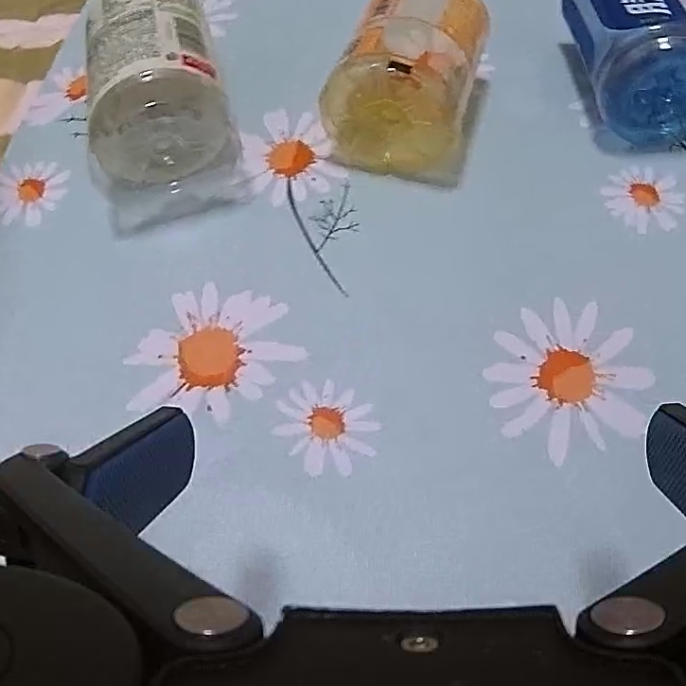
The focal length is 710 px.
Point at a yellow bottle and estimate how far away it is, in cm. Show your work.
Pixel: (395, 97)
Endpoints: (344, 55), (472, 88)
Apparent size = √((472 − 344)² + (88 − 55)²) = 132 px
Physical size ≈ 5.5 cm
Depth = focal length × physical size / apparent size = 710 × 5.5 / 132 = 29.6 cm
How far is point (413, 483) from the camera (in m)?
0.228
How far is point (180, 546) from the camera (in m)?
0.209
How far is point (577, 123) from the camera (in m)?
0.333
